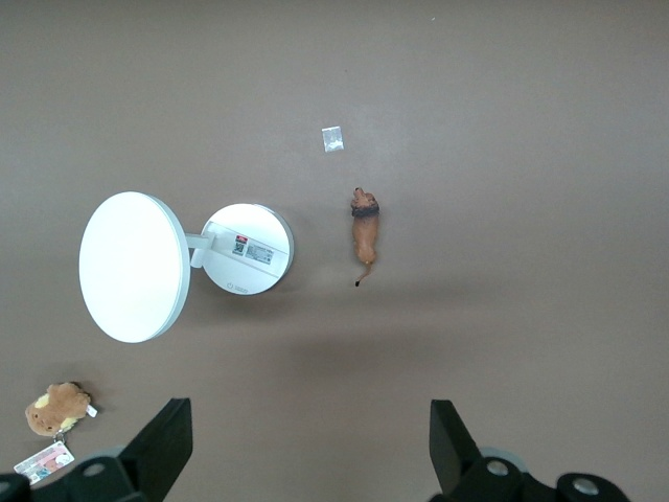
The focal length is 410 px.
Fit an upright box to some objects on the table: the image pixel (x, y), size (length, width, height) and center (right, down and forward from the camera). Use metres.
1. white round lamp: [136, 256]; [0.139, 0.113, 0.255]; [-0.133, 0.005, 0.424] m
2. brown animal figurine: [365, 207]; [0.115, 0.030, 0.068]; [0.039, -0.018, 0.506] m

